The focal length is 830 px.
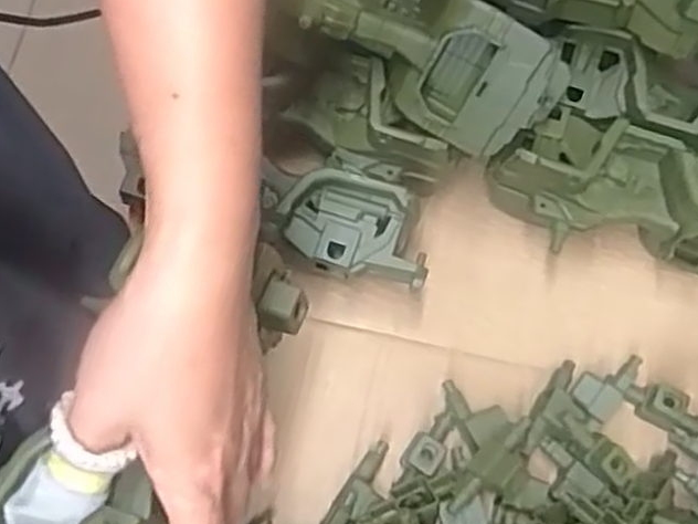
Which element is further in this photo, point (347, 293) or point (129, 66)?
point (347, 293)

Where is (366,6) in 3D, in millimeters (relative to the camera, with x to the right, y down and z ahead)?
(9, -135, 433)

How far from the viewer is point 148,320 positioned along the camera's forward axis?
10.30 inches

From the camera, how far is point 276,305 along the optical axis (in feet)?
1.15

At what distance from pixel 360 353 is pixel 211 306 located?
260 mm

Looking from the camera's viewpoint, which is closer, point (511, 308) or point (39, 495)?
point (39, 495)

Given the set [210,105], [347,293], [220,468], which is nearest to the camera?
[210,105]

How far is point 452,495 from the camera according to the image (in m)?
0.46

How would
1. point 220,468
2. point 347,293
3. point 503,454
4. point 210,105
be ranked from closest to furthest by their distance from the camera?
point 210,105 → point 220,468 → point 503,454 → point 347,293

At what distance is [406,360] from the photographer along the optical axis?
51.5 cm

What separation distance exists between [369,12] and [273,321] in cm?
17.9

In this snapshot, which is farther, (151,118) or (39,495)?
(39,495)

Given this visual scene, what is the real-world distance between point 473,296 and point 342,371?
9.4 cm

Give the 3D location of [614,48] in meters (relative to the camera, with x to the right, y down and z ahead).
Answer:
(0.160, -0.129, 0.493)

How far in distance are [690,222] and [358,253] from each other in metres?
0.19

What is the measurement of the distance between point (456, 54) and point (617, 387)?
0.21 metres

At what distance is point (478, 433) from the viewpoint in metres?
0.48

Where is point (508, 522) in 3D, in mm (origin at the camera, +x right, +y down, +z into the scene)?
(87, 141, 458)

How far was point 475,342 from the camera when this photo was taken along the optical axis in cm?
51.5

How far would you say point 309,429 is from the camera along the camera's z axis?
50.5 centimetres

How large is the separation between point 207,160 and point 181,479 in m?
0.10

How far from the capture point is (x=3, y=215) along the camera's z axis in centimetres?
27.5

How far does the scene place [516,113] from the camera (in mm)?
442
